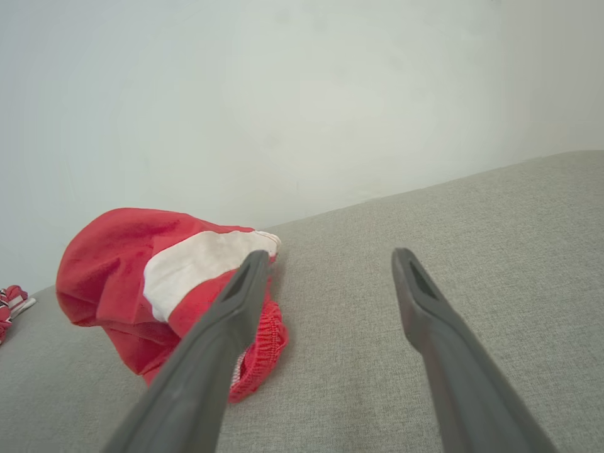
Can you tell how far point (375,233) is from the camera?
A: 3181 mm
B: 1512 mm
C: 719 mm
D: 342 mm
D: 342 mm
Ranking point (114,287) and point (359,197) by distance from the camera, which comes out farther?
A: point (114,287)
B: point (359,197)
B: point (359,197)
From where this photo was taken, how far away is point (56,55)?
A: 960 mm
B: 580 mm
B: 580 mm
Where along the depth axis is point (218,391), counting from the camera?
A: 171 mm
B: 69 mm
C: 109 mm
B: 69 mm
